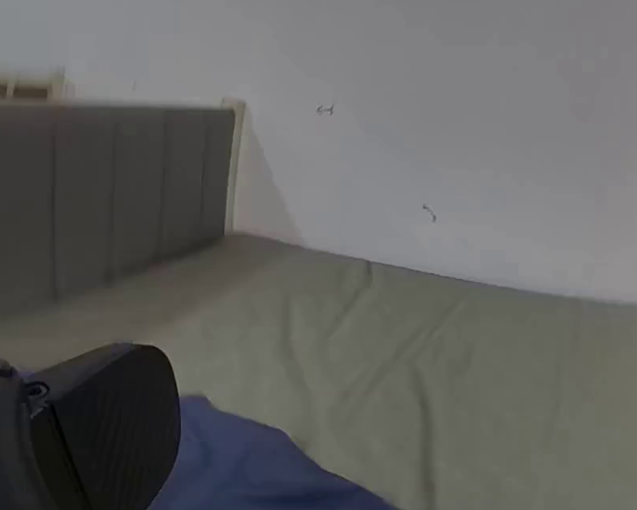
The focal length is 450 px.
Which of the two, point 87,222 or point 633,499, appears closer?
point 633,499

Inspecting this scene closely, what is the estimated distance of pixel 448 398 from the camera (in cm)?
68.0

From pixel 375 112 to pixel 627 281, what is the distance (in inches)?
33.05

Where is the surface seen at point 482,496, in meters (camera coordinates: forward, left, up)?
(0.484, -0.172, -0.300)

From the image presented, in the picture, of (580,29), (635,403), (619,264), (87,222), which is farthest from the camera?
(619,264)

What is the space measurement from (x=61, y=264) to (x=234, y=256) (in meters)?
0.526

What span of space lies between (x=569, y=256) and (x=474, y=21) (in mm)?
680

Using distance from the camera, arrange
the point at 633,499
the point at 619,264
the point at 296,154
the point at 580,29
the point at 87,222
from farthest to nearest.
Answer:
the point at 296,154 → the point at 619,264 → the point at 580,29 → the point at 87,222 → the point at 633,499

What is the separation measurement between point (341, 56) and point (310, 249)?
562 millimetres

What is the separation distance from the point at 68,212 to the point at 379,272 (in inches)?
29.99

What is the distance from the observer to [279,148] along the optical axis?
1.318 metres

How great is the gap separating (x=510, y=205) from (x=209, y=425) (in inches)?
35.17

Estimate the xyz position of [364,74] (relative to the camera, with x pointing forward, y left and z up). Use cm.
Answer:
(115.9, -11.5, 48.7)

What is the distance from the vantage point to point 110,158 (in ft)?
2.683

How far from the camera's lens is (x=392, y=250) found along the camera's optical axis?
4.148 ft

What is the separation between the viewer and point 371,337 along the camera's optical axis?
0.865 meters

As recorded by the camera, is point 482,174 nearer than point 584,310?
No

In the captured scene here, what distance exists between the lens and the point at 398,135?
1168mm

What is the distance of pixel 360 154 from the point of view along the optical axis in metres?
1.225

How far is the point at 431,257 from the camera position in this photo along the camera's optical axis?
1.224 metres

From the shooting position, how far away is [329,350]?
0.815 meters

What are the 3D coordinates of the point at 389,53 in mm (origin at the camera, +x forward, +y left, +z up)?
(1116, -179, 534)

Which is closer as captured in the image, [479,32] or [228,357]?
[228,357]
